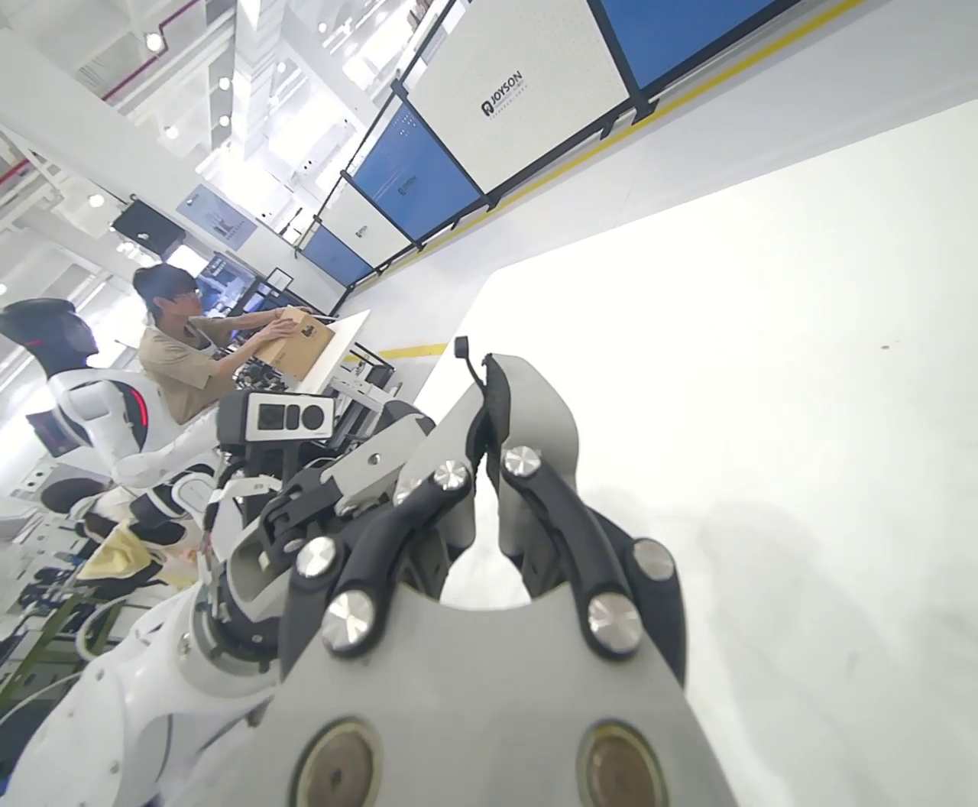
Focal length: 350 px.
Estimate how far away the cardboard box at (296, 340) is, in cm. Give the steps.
True size ≈ 29.1 cm
Endpoints: (278, 369), (312, 317)
Size in the image = √((312 - 278)² + (369 - 317)²) = 62 px
Distance = focal length × true size / size in the image = 350 × 29.1 / 62 = 164.3 cm
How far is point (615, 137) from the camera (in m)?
2.056
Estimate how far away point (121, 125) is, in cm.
329.4
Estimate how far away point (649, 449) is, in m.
0.285
